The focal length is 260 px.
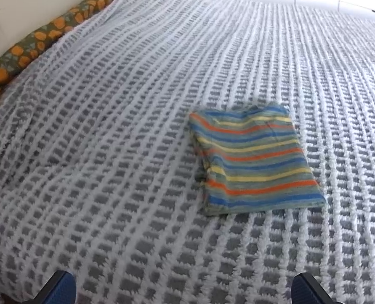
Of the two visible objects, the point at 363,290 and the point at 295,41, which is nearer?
the point at 363,290

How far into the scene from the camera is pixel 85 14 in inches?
29.39

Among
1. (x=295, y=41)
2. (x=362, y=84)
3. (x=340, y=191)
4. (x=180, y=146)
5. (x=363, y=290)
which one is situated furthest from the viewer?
(x=295, y=41)

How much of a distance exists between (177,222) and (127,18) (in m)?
0.75

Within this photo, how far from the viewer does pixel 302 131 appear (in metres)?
0.48

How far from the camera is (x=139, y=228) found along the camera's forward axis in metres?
0.35

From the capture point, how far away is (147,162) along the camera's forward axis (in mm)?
446

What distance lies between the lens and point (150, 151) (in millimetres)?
467

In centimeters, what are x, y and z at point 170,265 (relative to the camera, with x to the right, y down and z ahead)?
(-2.1, 14.0, 29.9)

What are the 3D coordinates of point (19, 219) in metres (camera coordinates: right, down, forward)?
(-0.284, 0.102, 0.362)

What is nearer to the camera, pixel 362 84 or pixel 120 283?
pixel 120 283

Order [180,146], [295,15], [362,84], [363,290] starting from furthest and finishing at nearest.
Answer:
[295,15]
[362,84]
[180,146]
[363,290]

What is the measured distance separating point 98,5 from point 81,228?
0.81 meters

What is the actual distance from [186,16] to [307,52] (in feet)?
1.53

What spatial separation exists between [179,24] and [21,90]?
0.60 metres

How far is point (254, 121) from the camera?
500 millimetres

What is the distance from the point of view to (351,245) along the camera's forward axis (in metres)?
0.29

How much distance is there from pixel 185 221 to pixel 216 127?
0.699ft

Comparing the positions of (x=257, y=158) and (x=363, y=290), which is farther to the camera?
(x=257, y=158)

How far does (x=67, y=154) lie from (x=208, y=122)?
0.924ft

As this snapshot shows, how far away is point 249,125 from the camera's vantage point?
493mm

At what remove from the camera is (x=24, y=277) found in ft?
0.95

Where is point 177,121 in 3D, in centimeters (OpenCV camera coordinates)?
(-2.1, -6.3, 53.0)
